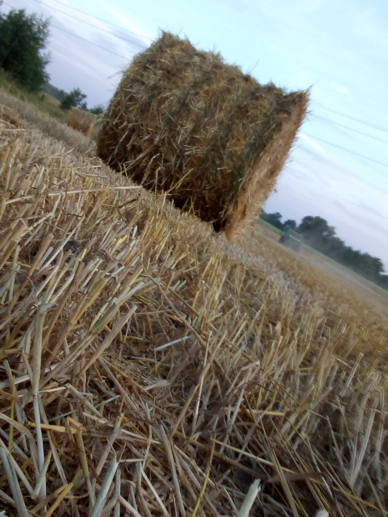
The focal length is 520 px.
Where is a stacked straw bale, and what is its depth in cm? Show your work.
Pixel: (199, 132)
Edge pixels: (119, 87), (277, 174)
Size in pixels = √((277 − 119)² + (174 − 87)²) = 180 px
True size ≈ 128.0 cm
Depth = focal length × true size ÷ size in pixels = 520 × 128.0 ÷ 180 = 369.8 cm
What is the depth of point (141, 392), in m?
1.98
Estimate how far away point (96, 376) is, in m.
1.95
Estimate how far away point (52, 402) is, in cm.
186.5
